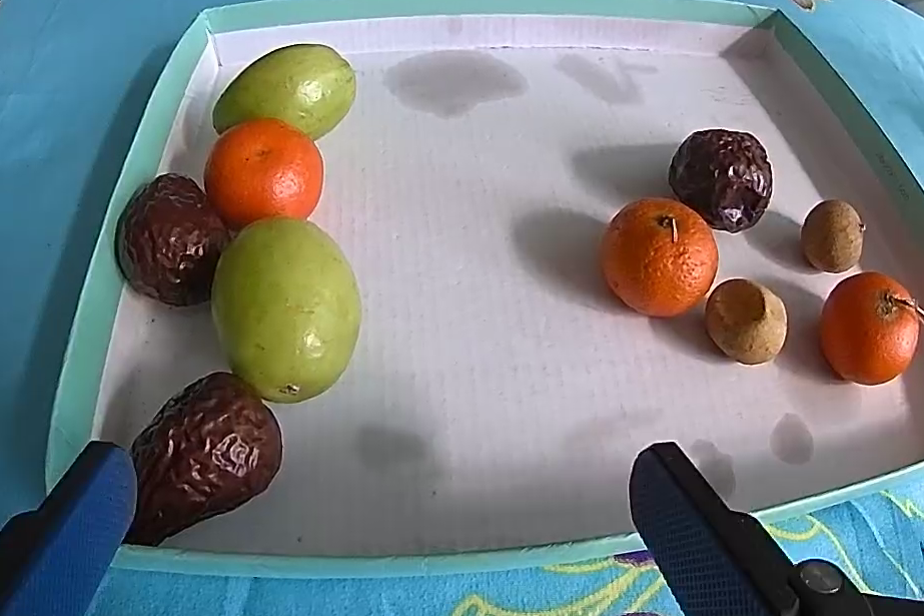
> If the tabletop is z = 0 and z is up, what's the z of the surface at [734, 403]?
0.0 centimeters
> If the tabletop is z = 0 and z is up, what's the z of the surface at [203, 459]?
2.8 centimeters
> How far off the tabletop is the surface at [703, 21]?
1.8 centimeters
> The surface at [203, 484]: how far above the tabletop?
2.4 centimeters
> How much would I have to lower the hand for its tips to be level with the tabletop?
2.7 centimeters
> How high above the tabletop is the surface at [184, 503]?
2.1 centimeters
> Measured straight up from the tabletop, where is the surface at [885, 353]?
2.3 centimeters
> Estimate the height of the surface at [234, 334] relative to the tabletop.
2.9 centimeters
